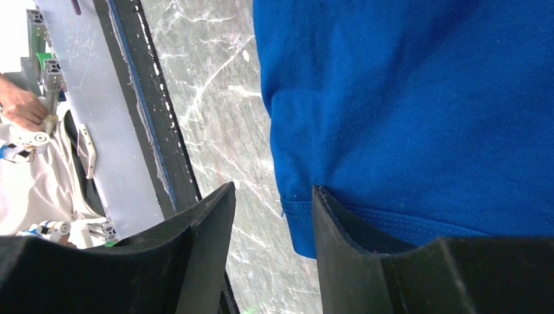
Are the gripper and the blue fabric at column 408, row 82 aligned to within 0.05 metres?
No
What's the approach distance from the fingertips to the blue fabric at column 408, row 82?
0.012 metres
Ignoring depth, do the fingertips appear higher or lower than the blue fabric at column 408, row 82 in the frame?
Lower
